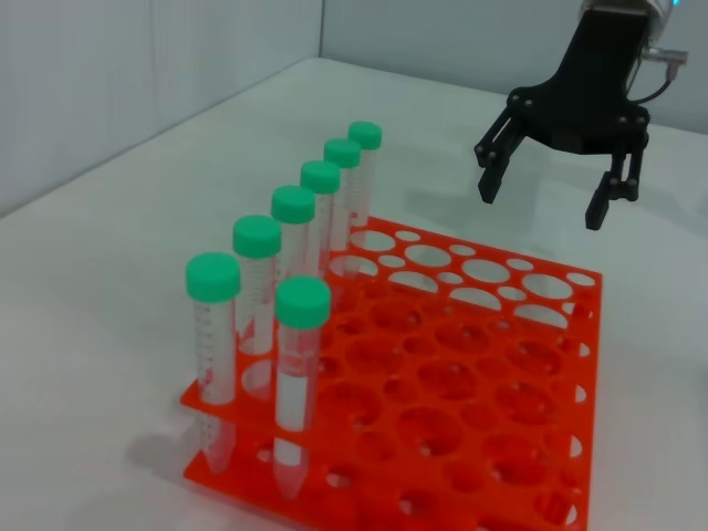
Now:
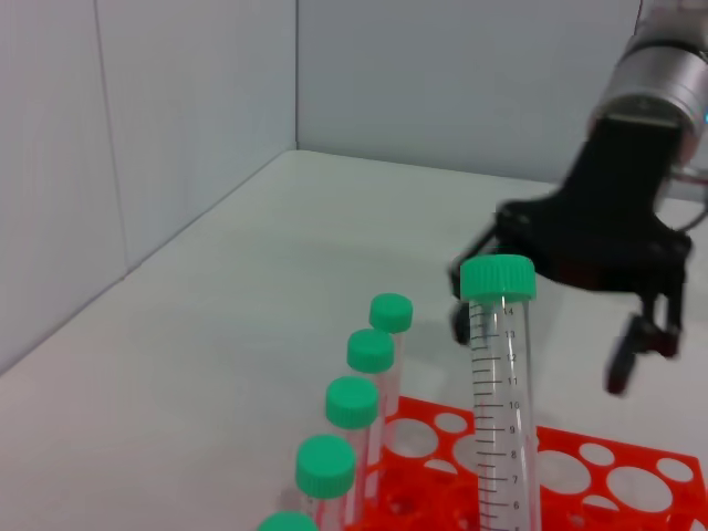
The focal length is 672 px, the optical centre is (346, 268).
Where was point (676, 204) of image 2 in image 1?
[664, 130]
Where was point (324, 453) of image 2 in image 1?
[292, 193]
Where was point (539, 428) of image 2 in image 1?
[478, 245]
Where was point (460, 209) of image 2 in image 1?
[462, 116]
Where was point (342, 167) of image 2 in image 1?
[359, 75]
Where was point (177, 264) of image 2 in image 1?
[201, 132]
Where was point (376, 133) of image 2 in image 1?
[394, 46]
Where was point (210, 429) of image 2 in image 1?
[217, 243]
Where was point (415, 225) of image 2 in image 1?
[417, 124]
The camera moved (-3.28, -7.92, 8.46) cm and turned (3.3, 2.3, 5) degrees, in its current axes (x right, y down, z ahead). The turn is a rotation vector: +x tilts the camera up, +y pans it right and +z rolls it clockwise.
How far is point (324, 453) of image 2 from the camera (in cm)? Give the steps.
Match in image 1: (292, 193)
Lens distortion: small
Corrected for the turn = (292, 193) rotated by (-3.3, -2.3, -5) degrees = (260, 238)
Parallax in y = 238 − 453 = -215 px
Pixels from centre = 238 − 268 = -30 px
Depth = (focal length × move down − pixels from centre × move ahead) / parallax = (672 × (-7.92) − (-30) × 8.46) / (-215) = (-5322.24 − (-253.8)) / (-215) = -5068.44 / (-215) = 23.6 cm
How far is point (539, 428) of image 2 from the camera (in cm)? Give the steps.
Match in image 1: (478, 245)
Lens distortion: small
Corrected for the turn = (478, 245) rotated by (-3.3, -2.3, -5) degrees = (449, 274)
Parallax in y = 274 − 428 = -154 px
Pixels from centre = 274 − 268 = 6 px
Depth = (focal length × move down − pixels from centre × move ahead) / parallax = (672 × (-7.92) − 6 × 8.46) / (-154) = (-5322.24 − 50.76) / (-154) = -5373 / (-154) = 34.9 cm
